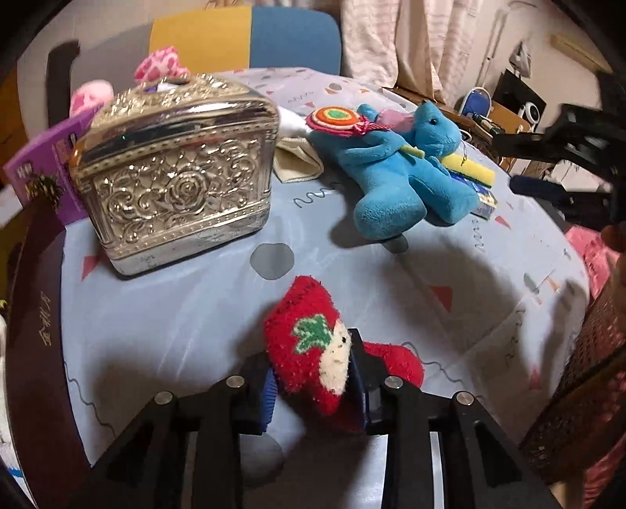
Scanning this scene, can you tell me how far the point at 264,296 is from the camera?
138mm

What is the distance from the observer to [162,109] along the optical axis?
0.247 ft

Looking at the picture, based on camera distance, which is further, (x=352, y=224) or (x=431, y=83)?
(x=431, y=83)

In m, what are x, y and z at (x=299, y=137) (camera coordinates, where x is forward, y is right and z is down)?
(0.207, -0.011, -0.132)

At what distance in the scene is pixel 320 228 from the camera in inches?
7.20

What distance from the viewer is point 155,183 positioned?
95 millimetres

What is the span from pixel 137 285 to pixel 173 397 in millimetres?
96

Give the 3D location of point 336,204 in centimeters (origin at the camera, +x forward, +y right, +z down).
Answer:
(20.6, 2.3, -6.1)

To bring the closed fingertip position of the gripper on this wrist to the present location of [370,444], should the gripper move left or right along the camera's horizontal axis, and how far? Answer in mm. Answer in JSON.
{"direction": "right", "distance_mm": 30}

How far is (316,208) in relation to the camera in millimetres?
199

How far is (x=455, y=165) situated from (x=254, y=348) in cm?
31.5

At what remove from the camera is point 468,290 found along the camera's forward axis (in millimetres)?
166

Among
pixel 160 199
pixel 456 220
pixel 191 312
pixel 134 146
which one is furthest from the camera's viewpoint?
pixel 456 220

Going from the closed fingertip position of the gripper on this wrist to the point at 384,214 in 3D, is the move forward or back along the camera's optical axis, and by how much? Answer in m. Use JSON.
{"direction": "forward", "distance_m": 0.025}

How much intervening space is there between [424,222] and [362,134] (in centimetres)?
10.2

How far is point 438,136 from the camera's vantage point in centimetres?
20.6

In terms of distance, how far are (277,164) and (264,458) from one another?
237mm

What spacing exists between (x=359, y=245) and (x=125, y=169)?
0.524 feet

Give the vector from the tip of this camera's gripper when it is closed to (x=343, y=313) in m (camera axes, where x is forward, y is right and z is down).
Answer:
(0.009, 0.020, -0.011)

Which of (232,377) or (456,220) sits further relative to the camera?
(456,220)

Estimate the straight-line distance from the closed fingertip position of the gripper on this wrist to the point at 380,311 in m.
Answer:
0.047

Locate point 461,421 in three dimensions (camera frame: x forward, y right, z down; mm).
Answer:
(53, 47, 46)

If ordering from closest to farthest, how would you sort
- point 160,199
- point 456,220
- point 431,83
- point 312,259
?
1. point 160,199
2. point 312,259
3. point 456,220
4. point 431,83

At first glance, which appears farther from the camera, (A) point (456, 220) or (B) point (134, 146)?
(A) point (456, 220)

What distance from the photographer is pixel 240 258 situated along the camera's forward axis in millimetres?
152

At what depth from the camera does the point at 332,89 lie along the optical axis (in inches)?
16.61

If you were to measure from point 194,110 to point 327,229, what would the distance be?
0.128 metres
